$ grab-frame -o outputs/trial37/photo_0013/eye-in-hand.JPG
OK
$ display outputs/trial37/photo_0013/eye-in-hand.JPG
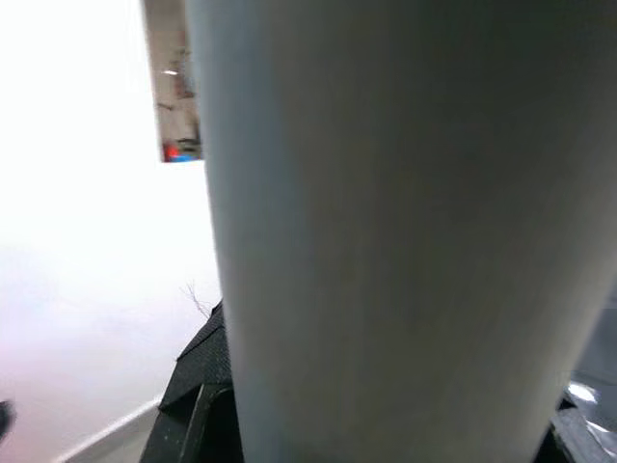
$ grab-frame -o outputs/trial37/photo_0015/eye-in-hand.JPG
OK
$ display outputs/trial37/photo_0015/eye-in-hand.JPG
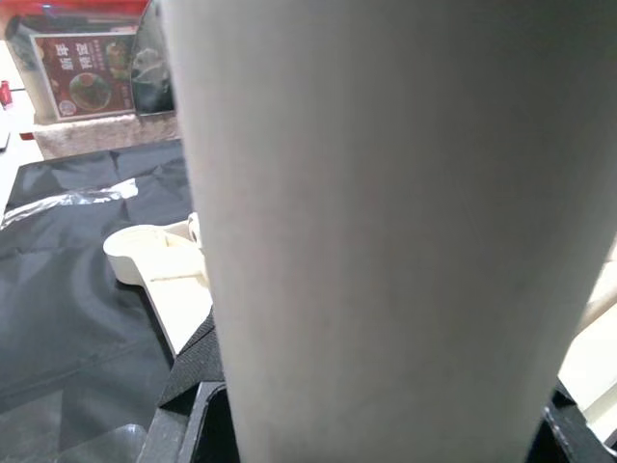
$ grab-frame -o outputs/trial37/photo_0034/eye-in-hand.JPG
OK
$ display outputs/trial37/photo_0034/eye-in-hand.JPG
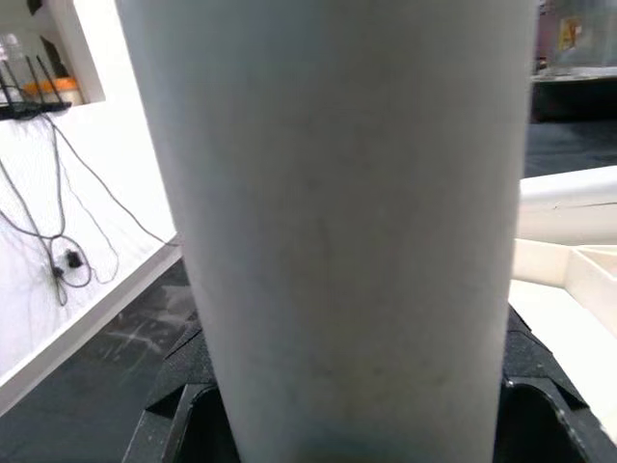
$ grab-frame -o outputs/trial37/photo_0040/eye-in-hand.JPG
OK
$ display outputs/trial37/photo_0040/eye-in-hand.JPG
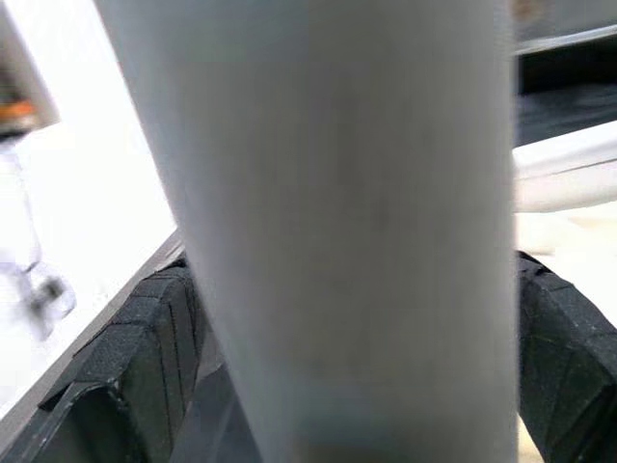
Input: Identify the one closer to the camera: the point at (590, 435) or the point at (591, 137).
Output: the point at (590, 435)
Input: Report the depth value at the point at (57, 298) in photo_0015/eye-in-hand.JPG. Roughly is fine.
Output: approximately 0.35 meters
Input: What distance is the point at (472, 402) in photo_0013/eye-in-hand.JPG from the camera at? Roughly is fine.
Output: approximately 0.05 meters
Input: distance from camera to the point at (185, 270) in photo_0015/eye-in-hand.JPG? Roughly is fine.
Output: approximately 0.34 meters
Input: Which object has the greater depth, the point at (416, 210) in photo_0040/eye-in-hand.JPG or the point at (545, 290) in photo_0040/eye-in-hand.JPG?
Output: the point at (545, 290) in photo_0040/eye-in-hand.JPG
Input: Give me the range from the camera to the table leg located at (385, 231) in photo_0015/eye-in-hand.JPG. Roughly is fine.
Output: approximately 0.04 meters
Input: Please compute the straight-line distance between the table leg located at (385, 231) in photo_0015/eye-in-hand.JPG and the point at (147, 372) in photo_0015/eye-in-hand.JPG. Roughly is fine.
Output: approximately 0.28 meters
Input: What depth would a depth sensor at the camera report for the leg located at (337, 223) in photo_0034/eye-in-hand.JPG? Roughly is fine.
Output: approximately 0.04 meters
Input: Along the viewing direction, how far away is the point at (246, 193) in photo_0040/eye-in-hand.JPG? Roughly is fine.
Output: approximately 0.04 meters
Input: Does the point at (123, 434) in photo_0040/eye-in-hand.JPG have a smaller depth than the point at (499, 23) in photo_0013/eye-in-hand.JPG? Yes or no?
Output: no
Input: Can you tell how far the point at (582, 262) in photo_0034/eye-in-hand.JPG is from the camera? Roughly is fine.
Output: approximately 0.27 meters
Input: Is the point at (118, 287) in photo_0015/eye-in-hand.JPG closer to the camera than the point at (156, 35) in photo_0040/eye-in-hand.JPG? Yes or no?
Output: no
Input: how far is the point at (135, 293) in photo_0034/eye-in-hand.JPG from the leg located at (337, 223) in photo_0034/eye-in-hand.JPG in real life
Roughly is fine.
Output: approximately 0.39 meters
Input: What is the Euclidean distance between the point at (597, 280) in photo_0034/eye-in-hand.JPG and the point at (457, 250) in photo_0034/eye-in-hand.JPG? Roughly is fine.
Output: approximately 0.27 meters
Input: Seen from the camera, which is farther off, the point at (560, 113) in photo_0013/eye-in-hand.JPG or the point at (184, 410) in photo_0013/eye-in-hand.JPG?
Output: the point at (184, 410) in photo_0013/eye-in-hand.JPG
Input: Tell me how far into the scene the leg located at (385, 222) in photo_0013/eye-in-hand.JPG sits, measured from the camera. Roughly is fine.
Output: approximately 0.04 meters
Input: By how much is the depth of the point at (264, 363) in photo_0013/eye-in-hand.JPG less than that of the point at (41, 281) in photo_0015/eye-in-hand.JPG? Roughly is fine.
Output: 0.32 meters
